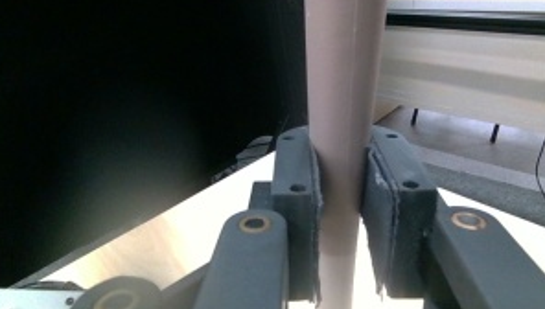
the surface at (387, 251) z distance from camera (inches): 3.2
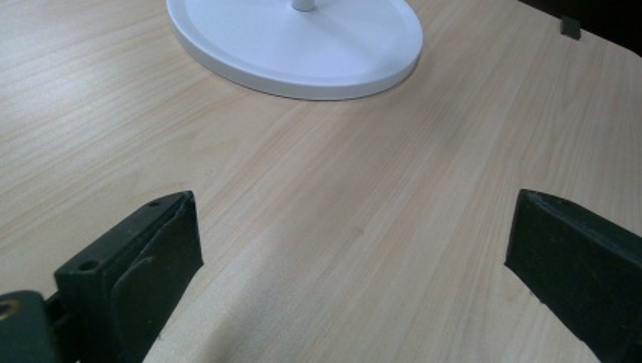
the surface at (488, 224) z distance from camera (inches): 7.4
